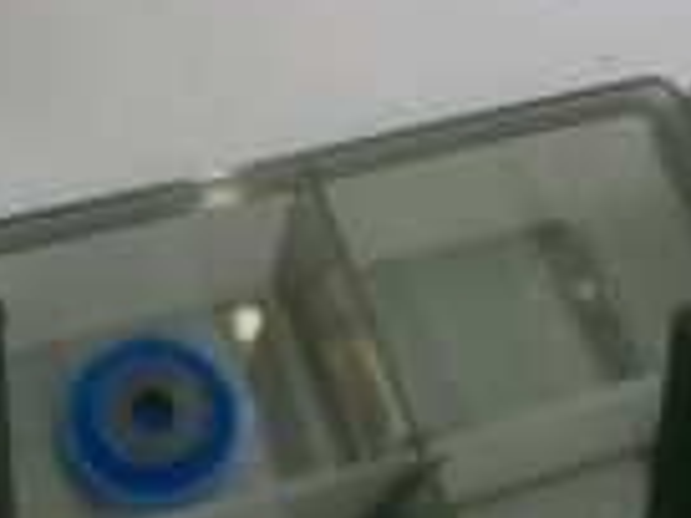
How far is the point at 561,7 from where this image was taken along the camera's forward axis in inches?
9.99

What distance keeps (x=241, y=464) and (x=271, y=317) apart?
0.027 metres

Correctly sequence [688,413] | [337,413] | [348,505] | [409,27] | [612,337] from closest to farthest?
[688,413], [348,505], [337,413], [612,337], [409,27]

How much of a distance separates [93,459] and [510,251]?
0.089 m

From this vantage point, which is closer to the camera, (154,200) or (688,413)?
(688,413)

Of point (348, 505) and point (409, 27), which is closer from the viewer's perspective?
point (348, 505)

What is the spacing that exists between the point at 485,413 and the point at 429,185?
0.043 metres

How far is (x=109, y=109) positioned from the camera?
0.714ft

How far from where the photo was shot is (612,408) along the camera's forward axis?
0.565ft

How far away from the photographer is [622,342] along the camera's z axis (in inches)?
8.37

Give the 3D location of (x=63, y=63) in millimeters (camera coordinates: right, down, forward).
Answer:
(-57, -40, 220)

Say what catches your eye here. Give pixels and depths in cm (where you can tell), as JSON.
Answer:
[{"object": "blue ring", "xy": [154, 424]}, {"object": "box", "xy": [43, 231], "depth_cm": 15.8}]

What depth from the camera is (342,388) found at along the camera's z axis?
179 millimetres

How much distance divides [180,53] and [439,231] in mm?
67

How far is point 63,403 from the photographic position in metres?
0.179

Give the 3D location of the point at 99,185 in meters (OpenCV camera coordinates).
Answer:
(-0.047, -0.014, 0.209)

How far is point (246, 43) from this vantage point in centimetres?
23.2

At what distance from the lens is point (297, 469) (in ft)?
0.610
